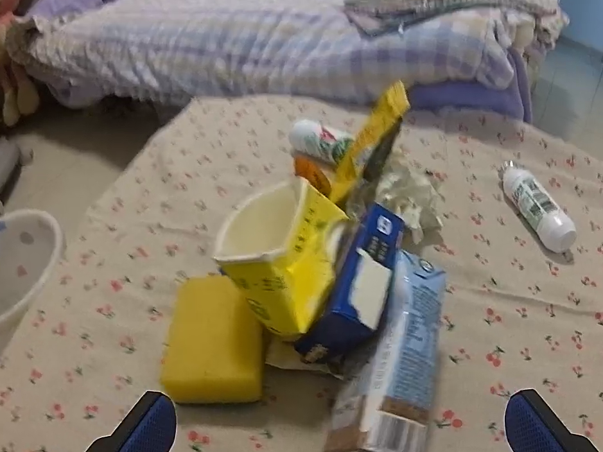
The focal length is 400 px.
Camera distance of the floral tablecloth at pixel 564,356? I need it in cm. about 27.4 centimetres
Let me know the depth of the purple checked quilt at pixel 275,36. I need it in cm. about 56.5 centimetres
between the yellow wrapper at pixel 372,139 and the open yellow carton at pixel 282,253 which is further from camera the yellow wrapper
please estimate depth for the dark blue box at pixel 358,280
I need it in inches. about 8.3 inches
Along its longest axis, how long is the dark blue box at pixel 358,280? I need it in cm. about 10.2 centimetres
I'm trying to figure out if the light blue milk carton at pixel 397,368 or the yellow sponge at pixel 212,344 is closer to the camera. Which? the light blue milk carton
